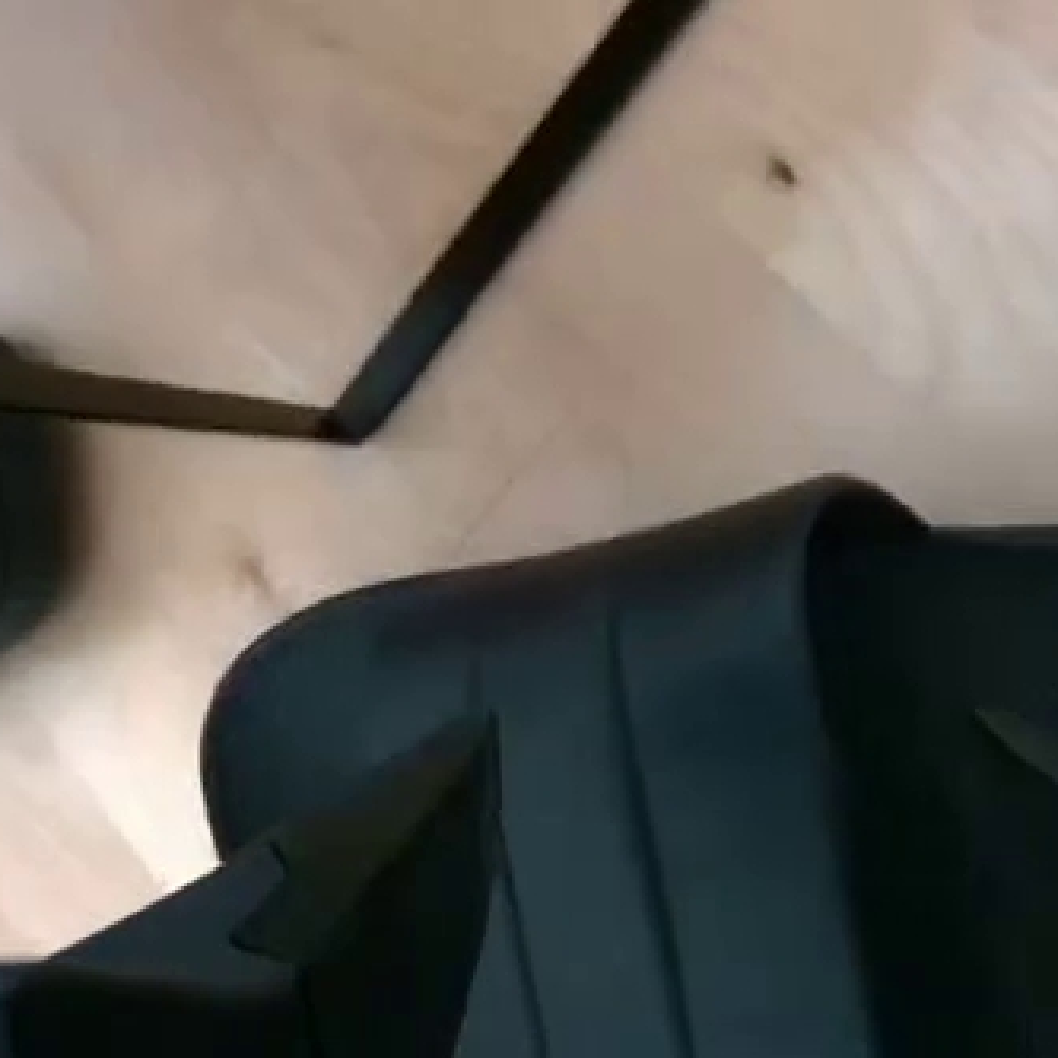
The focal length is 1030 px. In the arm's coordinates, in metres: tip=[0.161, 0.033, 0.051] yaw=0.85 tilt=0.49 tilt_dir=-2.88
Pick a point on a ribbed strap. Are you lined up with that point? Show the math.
Ribbed strap: at (684, 729)
Going straight down, the gripper lands at: (791, 695)
Offset right in the image ≈ -0.015 m
Offset up in the image ≈ -0.006 m
Image right, in the arm's axes = (cos(yaw), sin(yaw)) = (cos(0.85), sin(0.85)) = (0.660, 0.751)
Image up, in the arm's axes = (-sin(yaw), cos(yaw)) = (-0.751, 0.660)
Move = offset right × image right + offset up × image up = -0.015 × (0.660, 0.751) + (-0.006) × (-0.751, 0.660) = (-0.005, -0.015) m
Target = tip + move = (0.161, 0.033) + (-0.005, -0.015) = (0.156, 0.018) m
Distance to move = √((-0.005)² + (-0.015)²) = 0.016 m
Lined up (within 0.02 m)? 0.016 < 0.02, so yes
